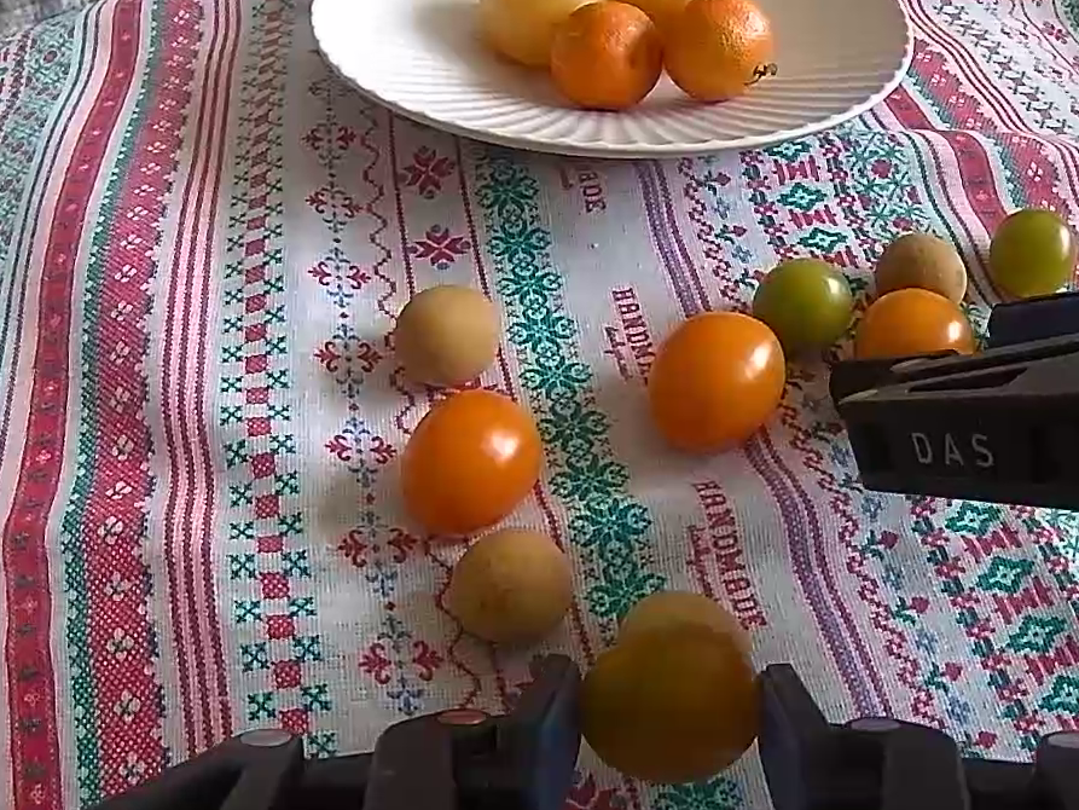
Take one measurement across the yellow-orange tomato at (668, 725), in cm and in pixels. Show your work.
Actual span ~ 2.7 cm
Endpoints: (668, 623), (668, 782)
Apparent span = 782 - 623 = 159 px
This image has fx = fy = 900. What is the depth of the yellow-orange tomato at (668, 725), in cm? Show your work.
Distance = focal length * actual span / apparent span = 900 * 2.7 / 159 = 15.3 cm
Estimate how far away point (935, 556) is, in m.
0.222
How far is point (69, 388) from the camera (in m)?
0.215
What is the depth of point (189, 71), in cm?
29.3
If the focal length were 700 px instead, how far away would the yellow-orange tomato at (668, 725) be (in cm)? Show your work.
Distance = focal length * actual span / apparent span = 700 * 2.7 / 159 = 11.9 cm
